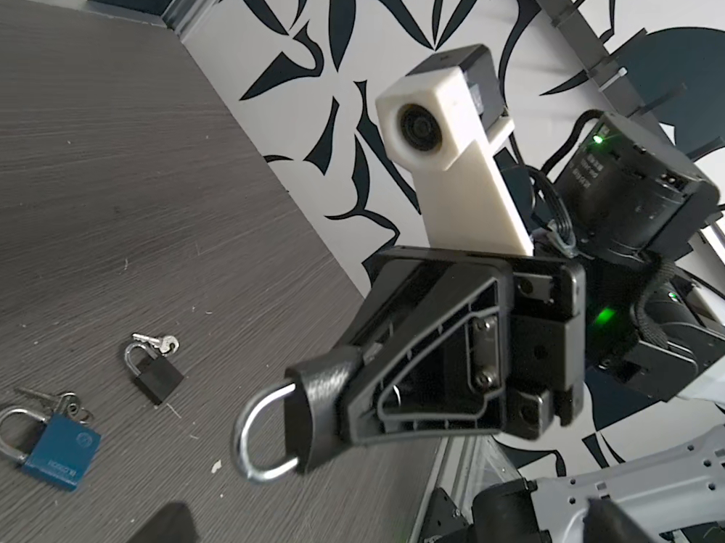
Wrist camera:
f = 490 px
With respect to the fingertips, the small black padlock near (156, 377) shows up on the left side of the frame.
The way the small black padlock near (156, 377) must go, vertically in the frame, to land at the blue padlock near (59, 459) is down.
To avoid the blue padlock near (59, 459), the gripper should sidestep right.
